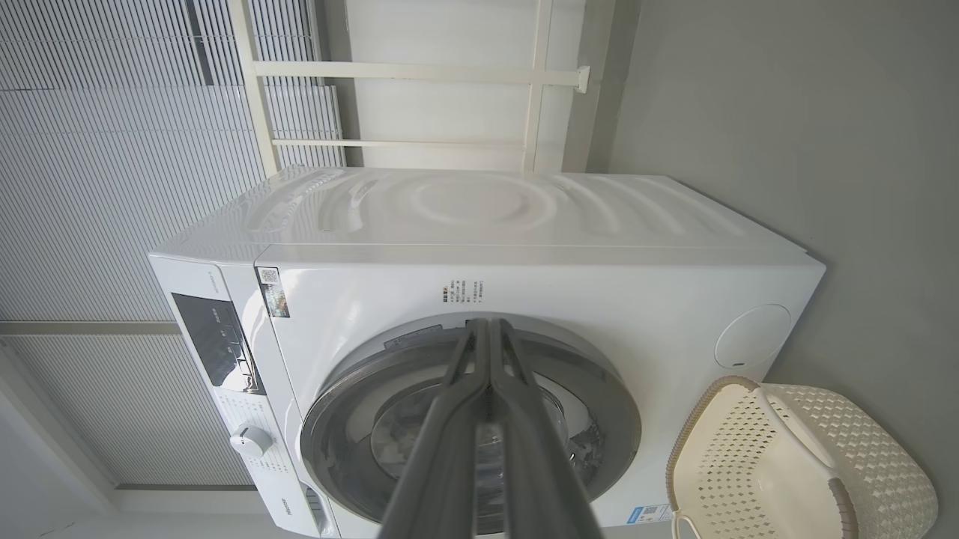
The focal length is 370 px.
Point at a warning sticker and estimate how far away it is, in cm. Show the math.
Location: (461, 290)
Edges: (442, 291), (483, 292)
Span in pixels = √((483 − 442)² + (292 − 291)²) = 41 px
Physical span ≈ 4.6 cm
Distance from the camera = focal length × physical span / span in pixels = 370 × 4.6 / 41 = 41.5 cm
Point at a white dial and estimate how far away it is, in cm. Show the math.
Location: (251, 440)
Edges: (236, 430), (265, 451)
Span in pixels = √((265 − 236)² + (451 − 430)²) = 36 px
Physical span ≈ 5.2 cm
Distance from the camera = focal length × physical span / span in pixels = 370 × 5.2 / 36 = 53.4 cm
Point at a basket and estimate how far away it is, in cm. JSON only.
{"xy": [787, 470], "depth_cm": 49.6}
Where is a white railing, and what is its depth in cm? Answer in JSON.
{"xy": [534, 77], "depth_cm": 96.2}
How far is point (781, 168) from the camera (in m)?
0.494
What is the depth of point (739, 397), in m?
0.446
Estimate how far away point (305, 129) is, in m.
1.041
